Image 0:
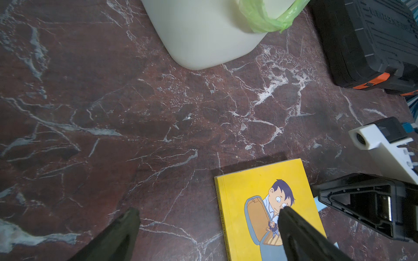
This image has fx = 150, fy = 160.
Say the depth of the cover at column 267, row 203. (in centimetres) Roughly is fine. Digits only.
20
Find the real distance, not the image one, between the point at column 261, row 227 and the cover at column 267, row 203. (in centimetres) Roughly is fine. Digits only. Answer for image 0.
3
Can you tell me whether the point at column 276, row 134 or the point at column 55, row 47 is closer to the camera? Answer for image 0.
point at column 55, row 47
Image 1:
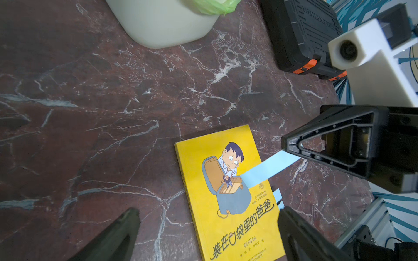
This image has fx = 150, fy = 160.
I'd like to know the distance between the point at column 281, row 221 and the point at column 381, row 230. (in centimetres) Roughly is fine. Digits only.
71
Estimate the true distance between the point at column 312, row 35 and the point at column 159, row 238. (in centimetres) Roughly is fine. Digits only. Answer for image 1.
55
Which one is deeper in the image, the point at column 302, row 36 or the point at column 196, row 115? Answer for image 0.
point at column 302, row 36
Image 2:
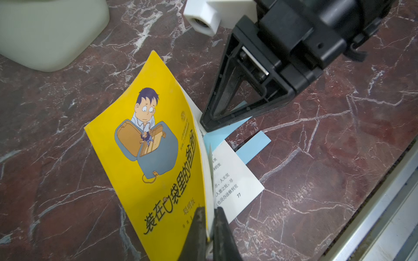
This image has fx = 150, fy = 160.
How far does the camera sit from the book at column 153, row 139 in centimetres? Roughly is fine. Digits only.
19
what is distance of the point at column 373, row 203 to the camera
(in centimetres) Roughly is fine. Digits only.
18
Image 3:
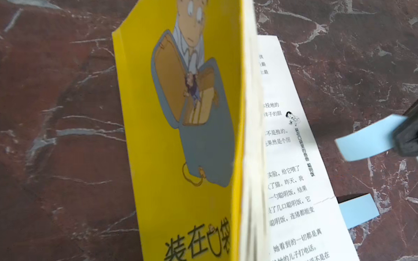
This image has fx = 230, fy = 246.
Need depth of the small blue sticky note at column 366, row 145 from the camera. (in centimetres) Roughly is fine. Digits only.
13
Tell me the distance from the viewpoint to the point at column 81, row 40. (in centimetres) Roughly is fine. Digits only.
20
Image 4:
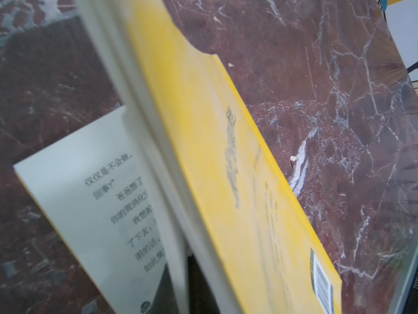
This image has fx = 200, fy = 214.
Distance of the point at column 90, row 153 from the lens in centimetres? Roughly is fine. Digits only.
11
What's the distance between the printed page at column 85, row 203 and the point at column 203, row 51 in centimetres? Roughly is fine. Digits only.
14
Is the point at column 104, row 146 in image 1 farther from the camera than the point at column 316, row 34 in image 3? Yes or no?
No.
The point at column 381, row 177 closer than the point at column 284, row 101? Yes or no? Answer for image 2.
No.
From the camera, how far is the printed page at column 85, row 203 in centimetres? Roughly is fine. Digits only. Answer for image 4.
10
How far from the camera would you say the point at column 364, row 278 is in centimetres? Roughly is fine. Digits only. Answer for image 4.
24
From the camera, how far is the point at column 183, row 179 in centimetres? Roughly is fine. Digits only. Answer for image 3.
13
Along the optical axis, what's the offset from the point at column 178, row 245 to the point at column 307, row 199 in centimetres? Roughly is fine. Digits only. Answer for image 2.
3
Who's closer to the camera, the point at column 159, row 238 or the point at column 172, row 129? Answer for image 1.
point at column 159, row 238
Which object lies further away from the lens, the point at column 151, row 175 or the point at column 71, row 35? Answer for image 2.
point at column 71, row 35
